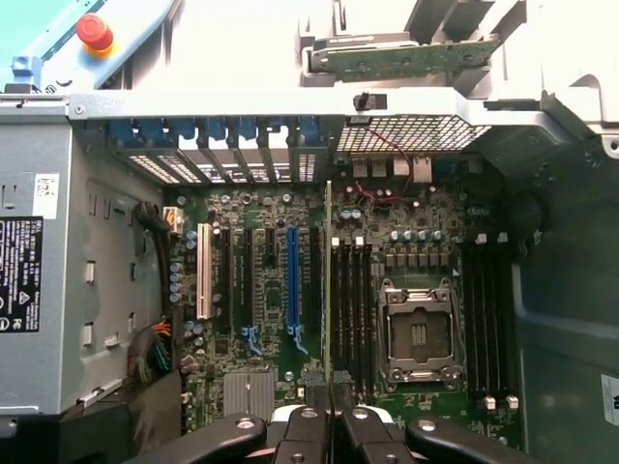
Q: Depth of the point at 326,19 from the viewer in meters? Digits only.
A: 0.390
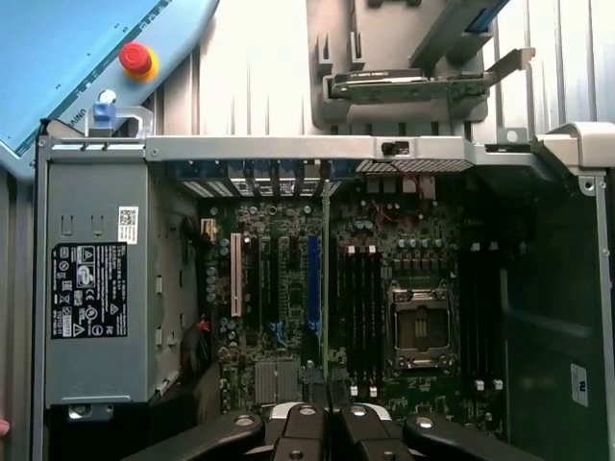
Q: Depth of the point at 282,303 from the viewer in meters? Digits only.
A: 0.406
